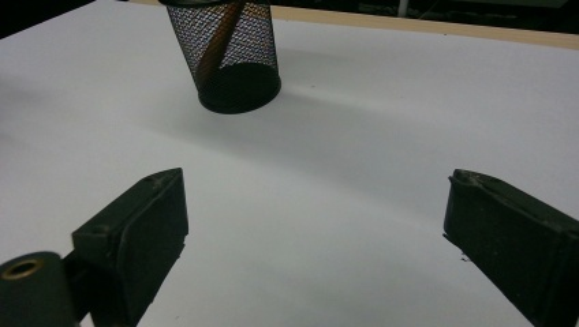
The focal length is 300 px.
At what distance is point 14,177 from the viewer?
0.24 meters

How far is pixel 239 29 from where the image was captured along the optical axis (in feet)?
0.72

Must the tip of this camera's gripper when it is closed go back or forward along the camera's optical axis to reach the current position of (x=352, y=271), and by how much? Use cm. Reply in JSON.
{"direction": "forward", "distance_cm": 5.1}

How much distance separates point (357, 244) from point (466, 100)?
17.1 centimetres

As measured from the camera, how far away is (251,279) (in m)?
0.17

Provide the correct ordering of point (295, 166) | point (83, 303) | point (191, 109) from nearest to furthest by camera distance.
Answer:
point (83, 303) < point (295, 166) < point (191, 109)

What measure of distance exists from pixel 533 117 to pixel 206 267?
26.5 cm

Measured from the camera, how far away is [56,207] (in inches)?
8.46

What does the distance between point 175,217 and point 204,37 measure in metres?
0.18

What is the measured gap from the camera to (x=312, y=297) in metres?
0.16

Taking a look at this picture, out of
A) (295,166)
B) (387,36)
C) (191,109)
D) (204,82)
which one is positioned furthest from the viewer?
(387,36)

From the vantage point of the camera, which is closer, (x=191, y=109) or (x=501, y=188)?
(x=501, y=188)

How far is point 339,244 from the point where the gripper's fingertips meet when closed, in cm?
7.8

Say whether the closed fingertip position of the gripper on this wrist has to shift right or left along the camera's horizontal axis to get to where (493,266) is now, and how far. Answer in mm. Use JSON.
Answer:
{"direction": "right", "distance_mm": 42}

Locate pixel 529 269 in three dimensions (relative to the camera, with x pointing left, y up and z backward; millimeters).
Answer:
(-52, -23, -64)

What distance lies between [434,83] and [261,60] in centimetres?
16.1

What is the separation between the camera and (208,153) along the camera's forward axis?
239 millimetres

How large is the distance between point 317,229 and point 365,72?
0.18 m

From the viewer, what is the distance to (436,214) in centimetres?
18.2

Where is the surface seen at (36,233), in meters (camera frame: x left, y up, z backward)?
(0.172, -0.048, -0.201)

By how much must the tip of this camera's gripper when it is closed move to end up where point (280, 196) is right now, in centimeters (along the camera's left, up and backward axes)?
(1.5, -1.7, -9.0)

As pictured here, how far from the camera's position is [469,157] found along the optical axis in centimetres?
21.1

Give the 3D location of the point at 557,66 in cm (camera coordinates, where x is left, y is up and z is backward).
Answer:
(-24.9, 9.0, -27.4)

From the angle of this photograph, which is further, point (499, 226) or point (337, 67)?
point (337, 67)

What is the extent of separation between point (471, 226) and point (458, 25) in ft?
1.40

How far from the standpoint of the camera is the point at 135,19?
0.47 metres

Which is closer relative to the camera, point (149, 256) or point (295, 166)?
point (149, 256)
